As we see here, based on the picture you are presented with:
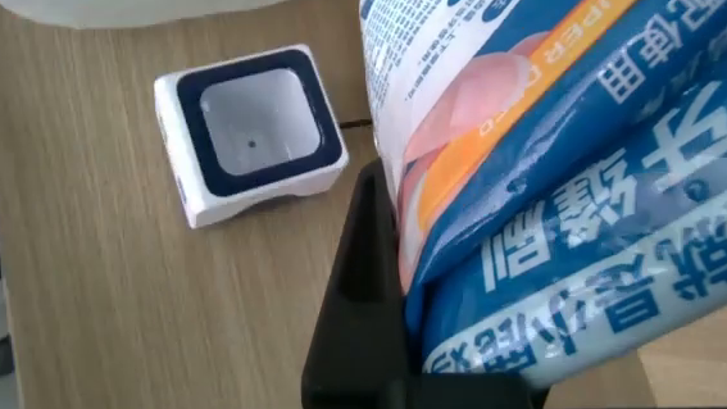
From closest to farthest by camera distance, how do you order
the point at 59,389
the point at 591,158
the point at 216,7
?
1. the point at 591,158
2. the point at 59,389
3. the point at 216,7

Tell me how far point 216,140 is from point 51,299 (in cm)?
13.8

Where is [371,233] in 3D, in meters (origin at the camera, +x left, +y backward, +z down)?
(-0.002, -0.088, 0.006)

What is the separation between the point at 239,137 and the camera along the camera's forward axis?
24.7 cm

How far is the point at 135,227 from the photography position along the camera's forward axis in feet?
0.890

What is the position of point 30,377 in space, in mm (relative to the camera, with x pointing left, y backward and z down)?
(191, -237, 99)

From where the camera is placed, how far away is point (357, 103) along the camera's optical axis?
0.346 m

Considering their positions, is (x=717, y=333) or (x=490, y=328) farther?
(x=717, y=333)

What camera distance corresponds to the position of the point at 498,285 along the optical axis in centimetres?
6.6

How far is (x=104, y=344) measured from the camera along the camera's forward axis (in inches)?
9.96

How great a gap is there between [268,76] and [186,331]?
17.1 centimetres

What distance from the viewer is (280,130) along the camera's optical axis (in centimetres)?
25.4

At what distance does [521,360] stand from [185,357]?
25.6 centimetres

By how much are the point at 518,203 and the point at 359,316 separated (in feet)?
0.109

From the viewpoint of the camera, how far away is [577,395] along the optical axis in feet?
1.174

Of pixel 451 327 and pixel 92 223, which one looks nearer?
pixel 451 327

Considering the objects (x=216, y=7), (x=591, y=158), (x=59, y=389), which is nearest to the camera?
(x=591, y=158)

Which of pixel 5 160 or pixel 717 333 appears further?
pixel 717 333

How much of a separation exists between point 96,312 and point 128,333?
0.023 metres

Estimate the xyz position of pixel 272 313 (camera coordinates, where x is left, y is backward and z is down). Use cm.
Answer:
(6.3, -29.0, 7.5)

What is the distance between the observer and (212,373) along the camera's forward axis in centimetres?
26.9

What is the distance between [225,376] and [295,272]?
81 mm

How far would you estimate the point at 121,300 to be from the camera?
26.0cm
